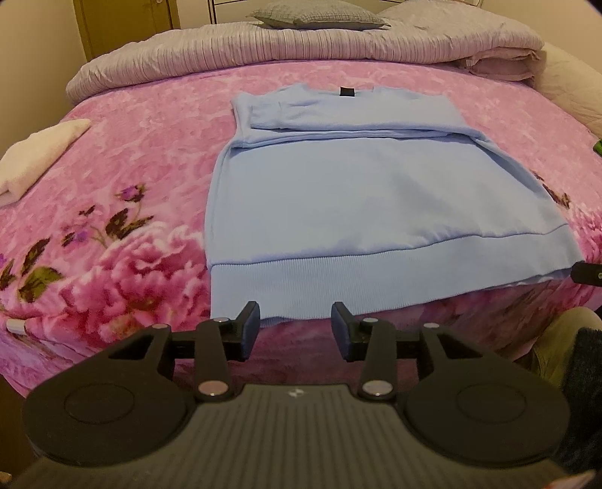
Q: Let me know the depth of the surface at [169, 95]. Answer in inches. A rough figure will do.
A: Roughly 25 inches.
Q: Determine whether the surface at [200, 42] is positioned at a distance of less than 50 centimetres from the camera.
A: No.
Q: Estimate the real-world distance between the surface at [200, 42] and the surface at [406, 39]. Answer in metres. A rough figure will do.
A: About 0.68 metres.
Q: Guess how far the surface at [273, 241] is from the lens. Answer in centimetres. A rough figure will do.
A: Approximately 24 centimetres.
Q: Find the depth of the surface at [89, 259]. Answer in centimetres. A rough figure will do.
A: Looks like 24 centimetres.
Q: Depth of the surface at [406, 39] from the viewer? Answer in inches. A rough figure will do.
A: Estimated at 28 inches.
